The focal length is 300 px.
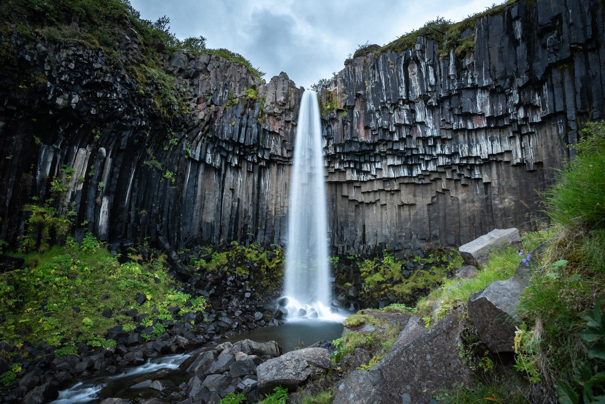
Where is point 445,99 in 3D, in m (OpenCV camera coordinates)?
(8.38, -5.99, 17.44)

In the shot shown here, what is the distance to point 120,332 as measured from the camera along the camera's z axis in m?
9.41

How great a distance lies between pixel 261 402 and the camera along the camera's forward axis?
15.8ft

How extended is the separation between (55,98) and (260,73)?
15787 millimetres

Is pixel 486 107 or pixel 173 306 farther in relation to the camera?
pixel 486 107

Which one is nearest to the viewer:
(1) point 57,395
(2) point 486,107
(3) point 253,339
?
(1) point 57,395

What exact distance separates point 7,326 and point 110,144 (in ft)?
28.2

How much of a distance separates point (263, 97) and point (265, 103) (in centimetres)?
58

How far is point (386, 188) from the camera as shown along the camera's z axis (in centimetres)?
1997

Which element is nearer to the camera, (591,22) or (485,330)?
(485,330)

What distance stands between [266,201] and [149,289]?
31.0 ft

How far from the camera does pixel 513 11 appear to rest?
15062 millimetres

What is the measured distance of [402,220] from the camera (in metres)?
19.7

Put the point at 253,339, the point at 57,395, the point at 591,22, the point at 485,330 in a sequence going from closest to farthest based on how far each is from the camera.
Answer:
the point at 485,330 → the point at 57,395 → the point at 253,339 → the point at 591,22

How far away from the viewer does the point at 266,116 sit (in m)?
19.4

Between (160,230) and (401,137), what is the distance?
49.1 ft

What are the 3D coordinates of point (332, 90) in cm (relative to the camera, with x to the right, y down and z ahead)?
(206, -758, 2027)

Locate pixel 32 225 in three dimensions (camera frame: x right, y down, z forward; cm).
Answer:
(-1050, 90, 1158)

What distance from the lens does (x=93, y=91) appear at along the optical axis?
1291 centimetres

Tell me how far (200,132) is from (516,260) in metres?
17.0

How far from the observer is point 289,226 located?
794 inches

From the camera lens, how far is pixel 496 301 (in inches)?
105

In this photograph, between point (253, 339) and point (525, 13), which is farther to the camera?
point (525, 13)
